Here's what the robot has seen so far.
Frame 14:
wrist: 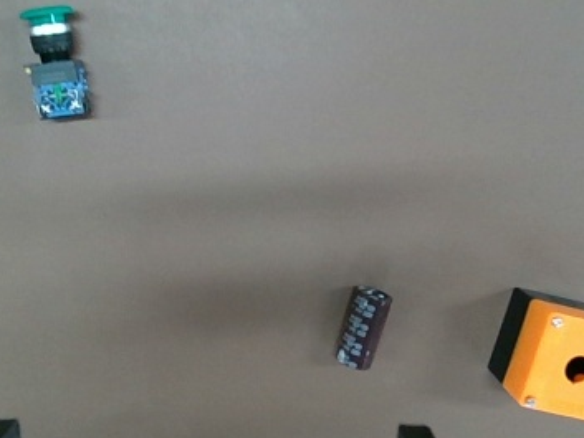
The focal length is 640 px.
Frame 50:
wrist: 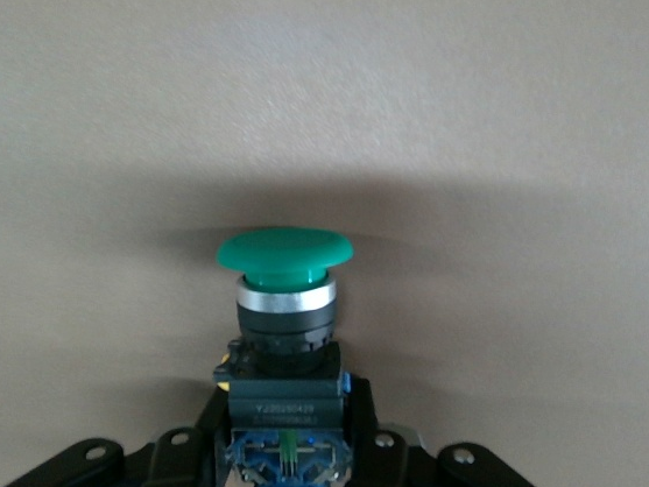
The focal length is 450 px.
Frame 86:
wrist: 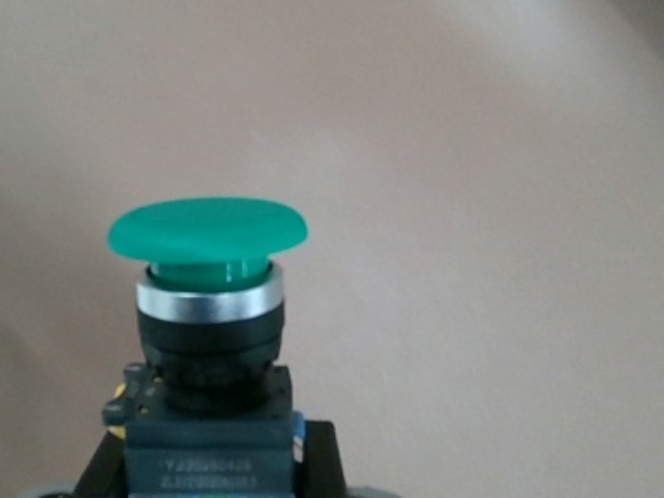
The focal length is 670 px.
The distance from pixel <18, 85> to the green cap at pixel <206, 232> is 336 mm.
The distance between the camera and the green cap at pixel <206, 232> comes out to 124 mm.
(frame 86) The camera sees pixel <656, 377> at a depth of 441 mm.
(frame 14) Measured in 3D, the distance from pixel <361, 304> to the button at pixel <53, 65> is 295 mm.
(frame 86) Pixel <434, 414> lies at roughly 420 mm from the camera.
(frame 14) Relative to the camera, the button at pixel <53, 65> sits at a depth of 445 mm.
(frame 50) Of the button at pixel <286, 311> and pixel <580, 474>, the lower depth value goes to the button at pixel <286, 311>.
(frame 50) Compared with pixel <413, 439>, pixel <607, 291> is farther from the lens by 23 mm.
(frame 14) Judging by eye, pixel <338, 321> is 538 mm from the camera.
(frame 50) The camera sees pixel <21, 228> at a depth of 155 mm.
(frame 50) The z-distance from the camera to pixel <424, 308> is 155 mm.
